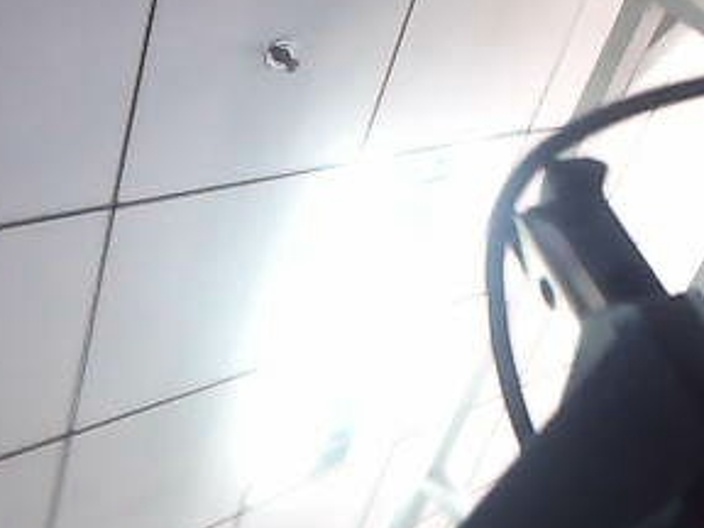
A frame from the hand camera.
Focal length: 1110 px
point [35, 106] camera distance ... 1.42 meters.
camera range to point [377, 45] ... 1.67 meters.
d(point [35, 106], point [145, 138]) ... 0.16 meters.
